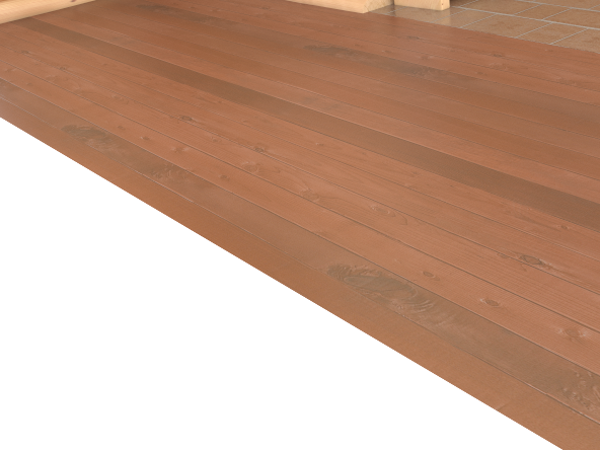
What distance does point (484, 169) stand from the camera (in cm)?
432

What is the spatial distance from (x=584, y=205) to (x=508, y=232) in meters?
0.40

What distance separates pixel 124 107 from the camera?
5823mm

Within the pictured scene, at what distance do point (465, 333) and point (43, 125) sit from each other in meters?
3.53

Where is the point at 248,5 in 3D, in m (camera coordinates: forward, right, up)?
(7.99, -0.46, 1.97)

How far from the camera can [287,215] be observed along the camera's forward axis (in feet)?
13.6

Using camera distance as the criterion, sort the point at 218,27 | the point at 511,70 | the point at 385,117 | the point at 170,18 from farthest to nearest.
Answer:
the point at 170,18, the point at 218,27, the point at 511,70, the point at 385,117

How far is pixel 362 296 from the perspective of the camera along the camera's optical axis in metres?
3.45

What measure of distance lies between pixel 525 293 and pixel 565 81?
2342mm

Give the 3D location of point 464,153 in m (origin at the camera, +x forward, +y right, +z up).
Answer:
(4.52, 0.83, 0.36)

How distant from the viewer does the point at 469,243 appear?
3709mm

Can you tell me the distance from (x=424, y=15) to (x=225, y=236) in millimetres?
3629

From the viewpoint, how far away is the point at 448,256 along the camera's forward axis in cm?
364

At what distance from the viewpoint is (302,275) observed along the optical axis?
3648 millimetres

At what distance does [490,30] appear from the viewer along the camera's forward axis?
20.9ft

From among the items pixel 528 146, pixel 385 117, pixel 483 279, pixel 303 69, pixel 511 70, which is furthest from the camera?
pixel 303 69

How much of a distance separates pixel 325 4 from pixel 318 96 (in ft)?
7.52

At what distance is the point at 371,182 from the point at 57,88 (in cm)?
303

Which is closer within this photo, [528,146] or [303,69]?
[528,146]

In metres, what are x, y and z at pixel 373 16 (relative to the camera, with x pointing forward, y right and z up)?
(7.12, 0.59, 1.67)

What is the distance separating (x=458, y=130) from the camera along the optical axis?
480 centimetres

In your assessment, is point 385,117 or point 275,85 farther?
point 275,85

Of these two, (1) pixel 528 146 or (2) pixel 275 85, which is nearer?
(1) pixel 528 146
